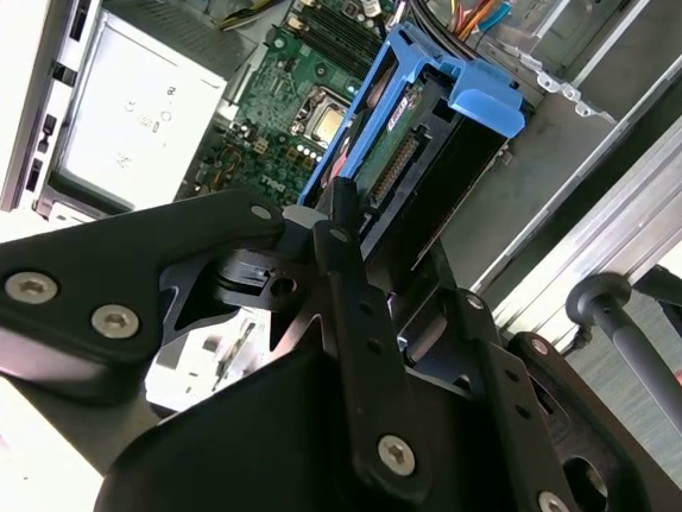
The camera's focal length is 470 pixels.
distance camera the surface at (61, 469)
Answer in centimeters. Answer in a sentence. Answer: Seen from the camera, the surface at (61, 469) lies at a depth of 6.2 centimeters.
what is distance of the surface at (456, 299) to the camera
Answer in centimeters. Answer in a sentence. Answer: Along the camera's viewing axis, the surface at (456, 299) is 12.3 centimeters out.
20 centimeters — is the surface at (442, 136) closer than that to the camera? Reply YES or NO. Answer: YES
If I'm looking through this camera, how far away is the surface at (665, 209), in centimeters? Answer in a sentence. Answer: Relative to the camera, the surface at (665, 209) sits at a depth of 53.2 centimeters.
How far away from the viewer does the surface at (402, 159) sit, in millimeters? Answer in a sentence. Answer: The surface at (402, 159) appears at a camera distance of 134 millimeters.
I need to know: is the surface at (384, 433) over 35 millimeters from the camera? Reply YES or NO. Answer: YES
